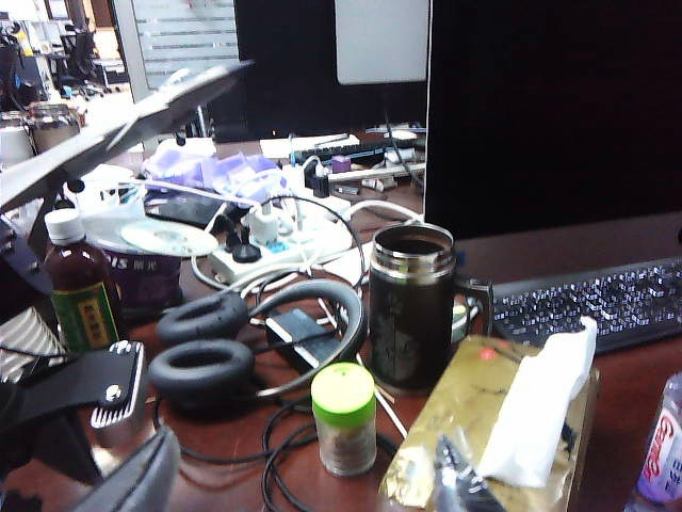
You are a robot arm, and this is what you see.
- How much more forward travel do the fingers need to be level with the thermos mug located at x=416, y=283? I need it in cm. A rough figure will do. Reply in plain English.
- The along-axis distance from the fingertips to the thermos mug located at x=416, y=283 works out to 29 cm.
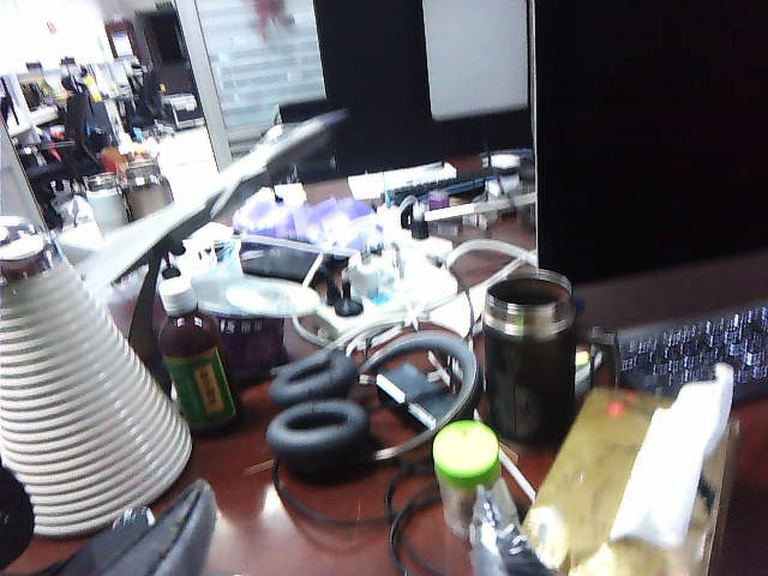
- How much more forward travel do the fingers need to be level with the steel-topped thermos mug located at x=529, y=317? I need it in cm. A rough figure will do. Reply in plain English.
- The along-axis distance from the fingertips to the steel-topped thermos mug located at x=529, y=317 works out to 32 cm.
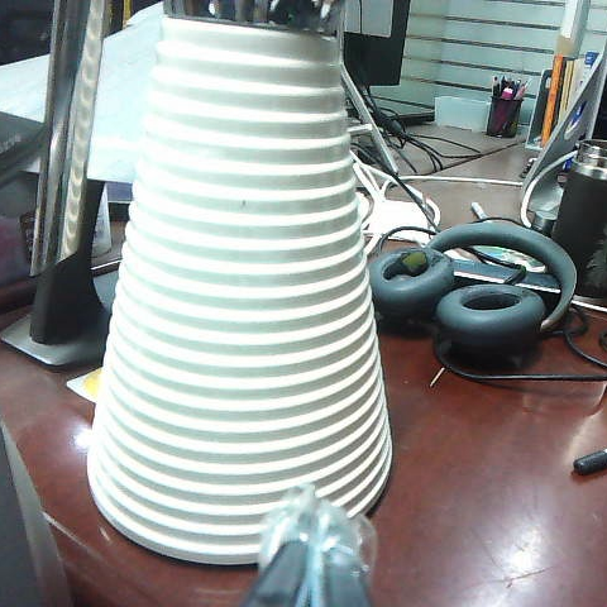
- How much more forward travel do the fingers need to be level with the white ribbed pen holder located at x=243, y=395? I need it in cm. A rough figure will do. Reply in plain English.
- The along-axis distance from the fingertips to the white ribbed pen holder located at x=243, y=395 works out to 13 cm.
